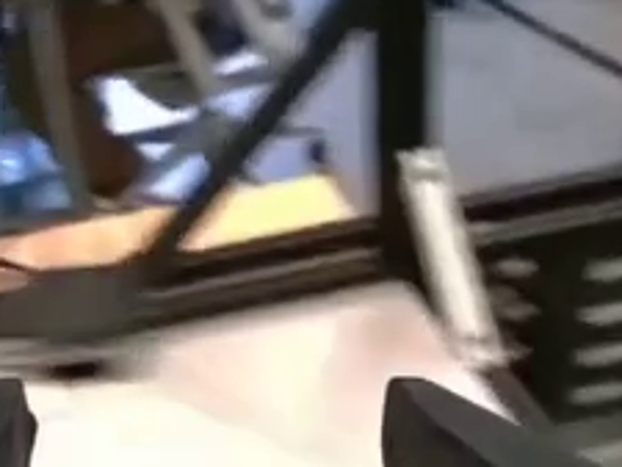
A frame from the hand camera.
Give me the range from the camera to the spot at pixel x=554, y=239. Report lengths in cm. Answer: 75.0 cm
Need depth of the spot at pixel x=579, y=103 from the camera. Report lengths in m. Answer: 3.329 m
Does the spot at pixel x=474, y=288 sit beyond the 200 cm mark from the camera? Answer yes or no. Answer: no
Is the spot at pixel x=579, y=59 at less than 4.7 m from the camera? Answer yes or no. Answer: yes
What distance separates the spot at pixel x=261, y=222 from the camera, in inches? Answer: 29.9 in
